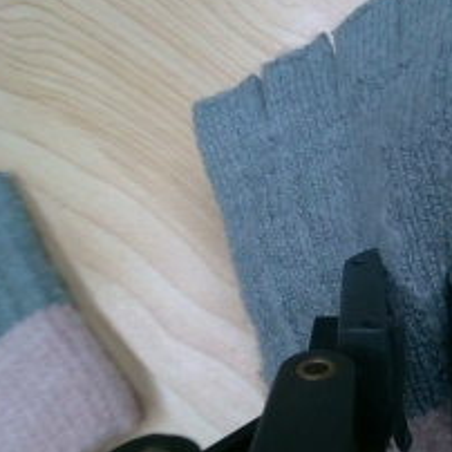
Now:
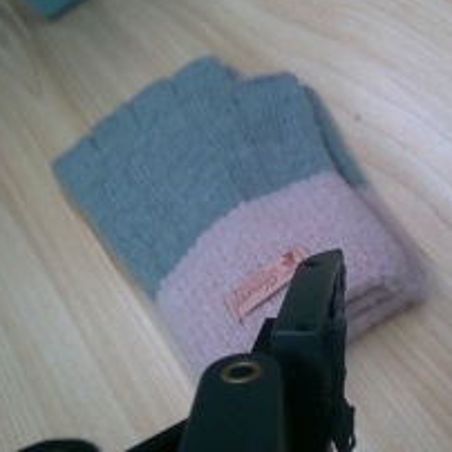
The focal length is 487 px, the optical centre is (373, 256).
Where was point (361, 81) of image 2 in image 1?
[64, 153]
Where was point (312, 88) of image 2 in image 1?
[4, 171]
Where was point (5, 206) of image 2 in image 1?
out of view
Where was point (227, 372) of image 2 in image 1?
on the gripper
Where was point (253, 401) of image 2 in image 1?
on the gripper
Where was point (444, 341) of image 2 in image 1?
out of view
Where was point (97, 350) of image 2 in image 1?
out of view
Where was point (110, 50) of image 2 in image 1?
out of view
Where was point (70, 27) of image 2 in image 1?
out of view
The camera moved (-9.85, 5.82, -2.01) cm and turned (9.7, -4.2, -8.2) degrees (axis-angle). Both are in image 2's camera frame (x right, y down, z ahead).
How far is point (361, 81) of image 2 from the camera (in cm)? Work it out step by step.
Same point in image 1: (64, 153)
Lens distortion: small
Corrected for the turn = (64, 153) rotated by (-9.7, 4.2, 8.2) degrees = (130, 202)
Shift in x = 130 - 361 = -231 px
Pixels from centre = 130 - 373 = -243 px
Depth = (focal length · move right - pixels from centre · move ahead) / shift = (487 · (-9.85) - (-243) · (-2.01)) / (-231) = (-4796.95 - 488.43) / (-231) = -5285.38 / (-231) = 22.9 cm
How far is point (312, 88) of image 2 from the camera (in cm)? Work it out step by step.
Same point in image 1: (4, 171)
Lens distortion: too large to triangulate
Estimated depth ≈ 22.5 cm
